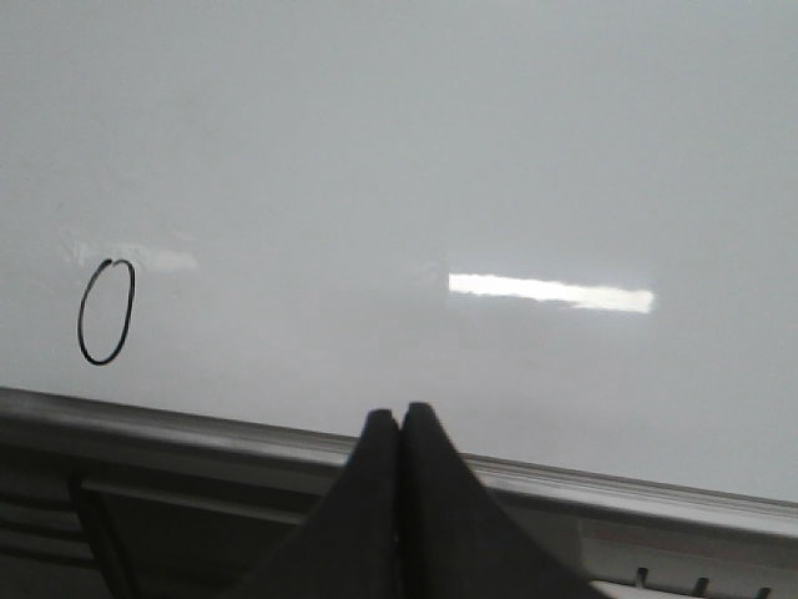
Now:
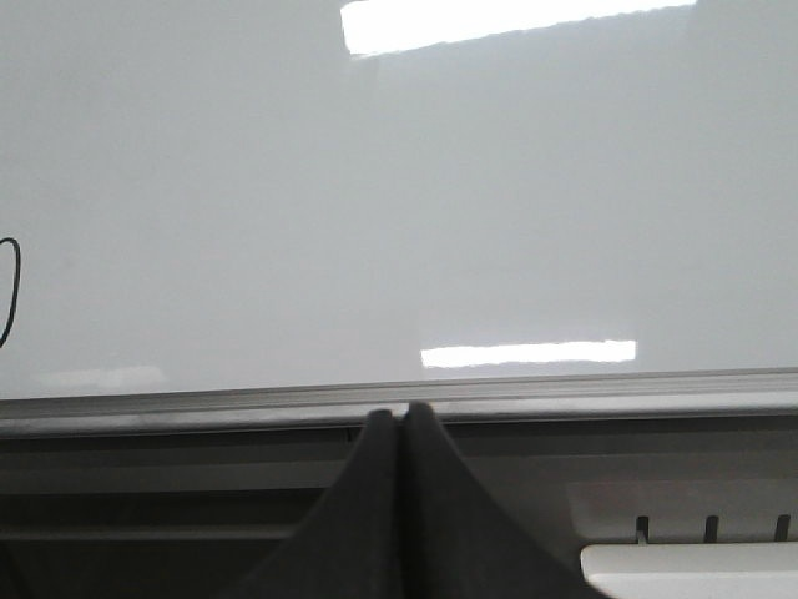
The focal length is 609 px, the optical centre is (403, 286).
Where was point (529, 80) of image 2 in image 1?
[614, 201]
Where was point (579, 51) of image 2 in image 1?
[667, 182]
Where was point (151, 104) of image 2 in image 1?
[259, 158]
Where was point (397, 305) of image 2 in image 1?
[461, 384]
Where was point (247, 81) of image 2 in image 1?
[350, 152]
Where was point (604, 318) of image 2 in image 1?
[643, 432]
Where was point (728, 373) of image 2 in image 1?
[743, 498]
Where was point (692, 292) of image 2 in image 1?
[727, 424]
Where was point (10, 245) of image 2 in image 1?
[125, 267]
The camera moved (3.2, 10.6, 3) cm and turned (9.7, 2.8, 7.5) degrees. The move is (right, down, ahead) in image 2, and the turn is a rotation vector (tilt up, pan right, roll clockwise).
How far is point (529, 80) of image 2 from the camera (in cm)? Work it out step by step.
Same point in image 1: (614, 201)
Lens distortion: small
Without the rotation = (614, 201) rotated by (-9.7, -2.8, -7.5) degrees = (573, 281)
Disparity in y = 281 - 80 = 201 px
Pixels from centre = 281 - 286 = -5 px
Depth = (focal length · move down - pixels from centre · move ahead) / disparity = (609 · 10.6 - (-5) · 3) / 201 = (6455.4 - (-15)) / 201 = 6470.4 / 201 = 32.2 cm
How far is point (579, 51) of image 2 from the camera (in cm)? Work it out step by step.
Same point in image 1: (667, 182)
Lens distortion: small
Without the rotation = (667, 182) rotated by (-9.7, -2.8, -7.5) degrees = (619, 257)
Disparity in y = 257 - 51 = 206 px
Pixels from centre = 257 - 286 = -29 px
Depth = (focal length · move down - pixels from centre · move ahead) / disparity = (609 · 10.6 - (-29) · 3) / 206 = (6455.4 - (-87)) / 206 = 6542.4 / 206 = 31.8 cm
